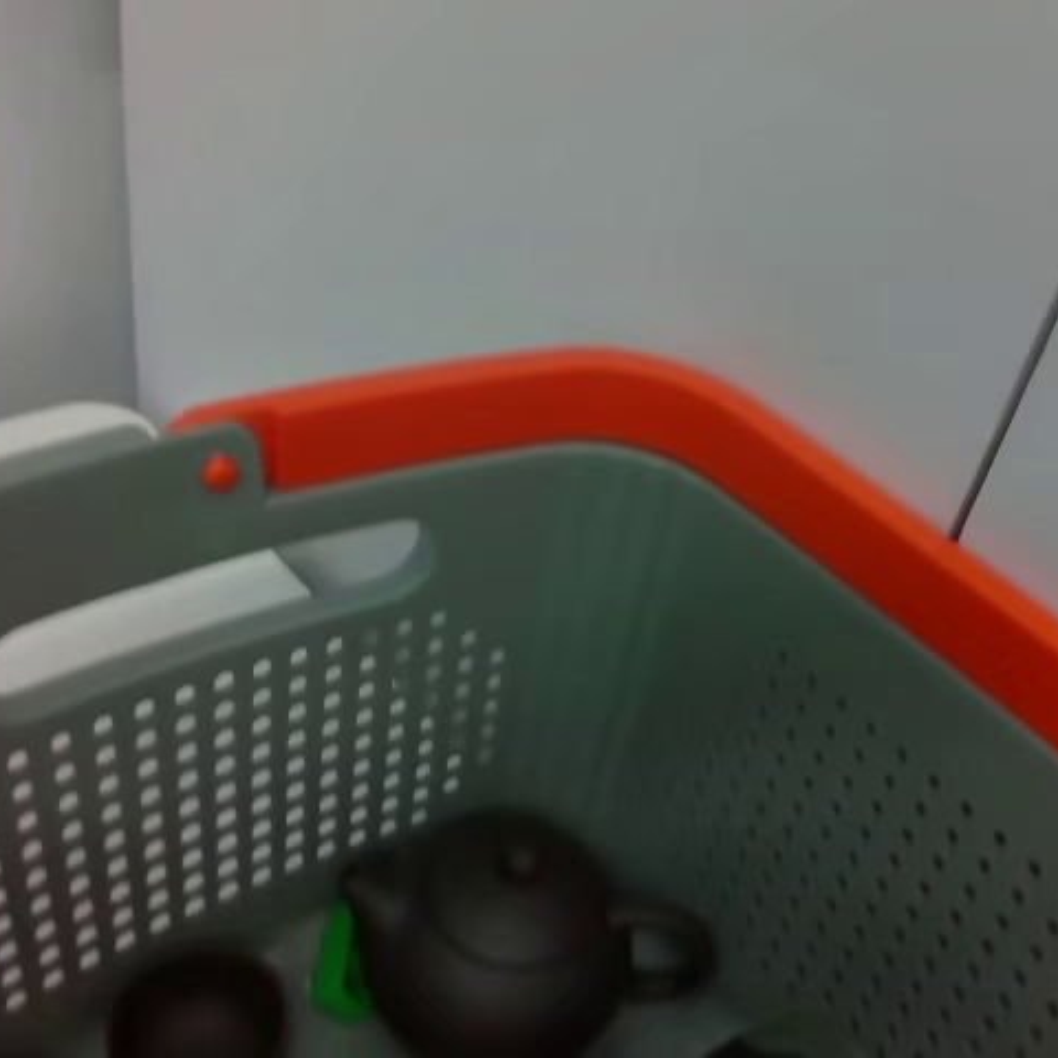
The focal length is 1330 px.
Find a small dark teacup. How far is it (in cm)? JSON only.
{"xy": [199, 1012], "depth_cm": 38.7}
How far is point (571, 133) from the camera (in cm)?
36.2
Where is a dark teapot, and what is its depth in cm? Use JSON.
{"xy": [499, 937], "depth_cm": 38.5}
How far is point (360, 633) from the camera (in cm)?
35.3
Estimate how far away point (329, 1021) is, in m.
0.40
